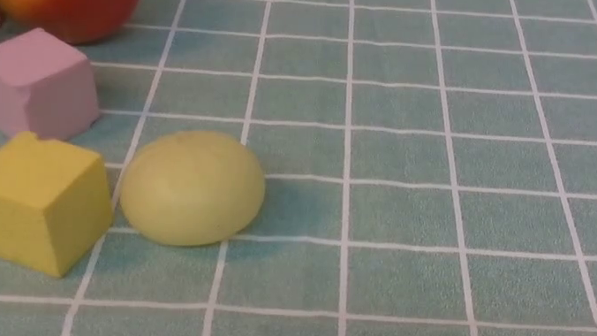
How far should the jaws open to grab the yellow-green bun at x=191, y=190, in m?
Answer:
around 0.055 m
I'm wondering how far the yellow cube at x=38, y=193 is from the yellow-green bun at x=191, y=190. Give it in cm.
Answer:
around 5.3 cm
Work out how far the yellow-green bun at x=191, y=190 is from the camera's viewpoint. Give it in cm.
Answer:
around 29.8 cm
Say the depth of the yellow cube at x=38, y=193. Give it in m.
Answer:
around 0.284 m
